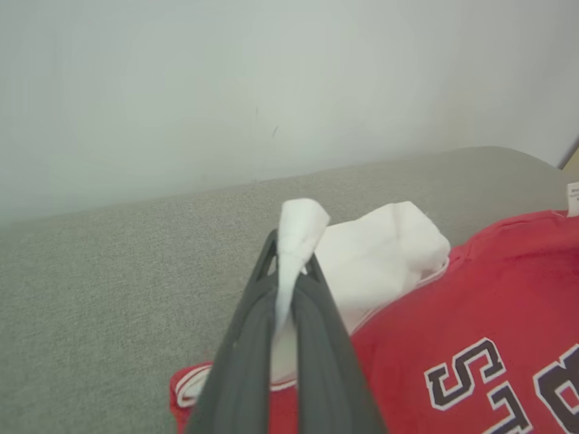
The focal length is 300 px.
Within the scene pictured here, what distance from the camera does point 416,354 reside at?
198 millimetres

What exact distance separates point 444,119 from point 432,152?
76 millimetres

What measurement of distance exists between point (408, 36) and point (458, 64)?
15.8 cm

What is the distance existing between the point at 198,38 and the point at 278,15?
4.46 inches

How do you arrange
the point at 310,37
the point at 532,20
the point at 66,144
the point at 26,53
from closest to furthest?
the point at 26,53 → the point at 66,144 → the point at 310,37 → the point at 532,20

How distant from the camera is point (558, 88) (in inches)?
30.81

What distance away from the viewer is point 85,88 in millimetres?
338

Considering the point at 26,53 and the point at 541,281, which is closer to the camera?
the point at 541,281

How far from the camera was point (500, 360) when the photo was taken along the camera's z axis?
0.20m

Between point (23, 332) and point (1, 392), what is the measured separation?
0.04 metres

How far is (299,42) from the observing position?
42.5 cm

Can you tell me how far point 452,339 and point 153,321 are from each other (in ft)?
0.70

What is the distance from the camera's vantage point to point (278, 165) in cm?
52.4

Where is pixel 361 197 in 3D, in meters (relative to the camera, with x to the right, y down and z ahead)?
(0.091, -0.024, 0.371)

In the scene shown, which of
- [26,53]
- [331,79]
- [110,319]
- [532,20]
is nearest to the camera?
[110,319]

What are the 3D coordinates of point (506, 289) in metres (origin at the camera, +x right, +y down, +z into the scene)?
(0.196, 0.065, 0.258)

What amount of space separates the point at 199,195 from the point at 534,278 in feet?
1.15

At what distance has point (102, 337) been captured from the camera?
0.18m

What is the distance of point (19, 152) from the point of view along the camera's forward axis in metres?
0.34

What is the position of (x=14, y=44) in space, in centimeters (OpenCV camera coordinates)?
(-28.8, -18.2, 28.8)

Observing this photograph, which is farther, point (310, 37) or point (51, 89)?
point (310, 37)

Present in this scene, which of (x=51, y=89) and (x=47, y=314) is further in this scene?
(x=51, y=89)

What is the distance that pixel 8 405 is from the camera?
0.14 metres
